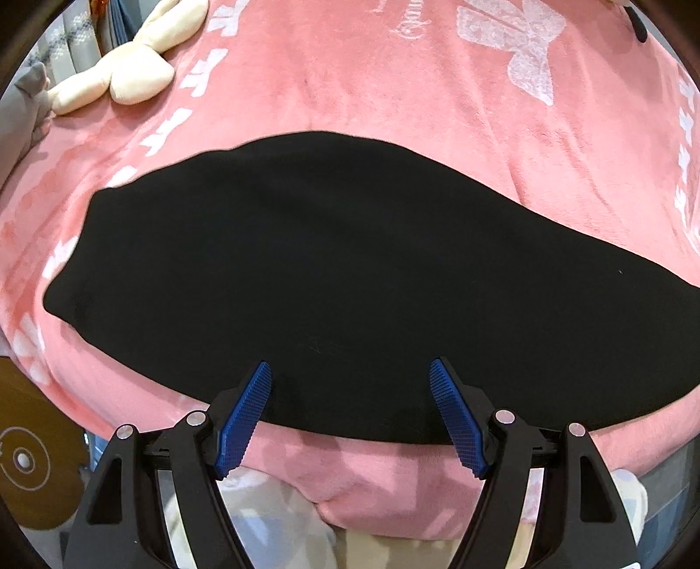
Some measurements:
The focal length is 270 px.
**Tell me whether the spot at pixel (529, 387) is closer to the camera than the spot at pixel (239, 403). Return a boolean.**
False

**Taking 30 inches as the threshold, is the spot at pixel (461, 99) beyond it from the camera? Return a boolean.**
False

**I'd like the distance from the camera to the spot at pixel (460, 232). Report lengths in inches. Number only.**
6.8

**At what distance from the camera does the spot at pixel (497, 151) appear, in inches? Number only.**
11.1

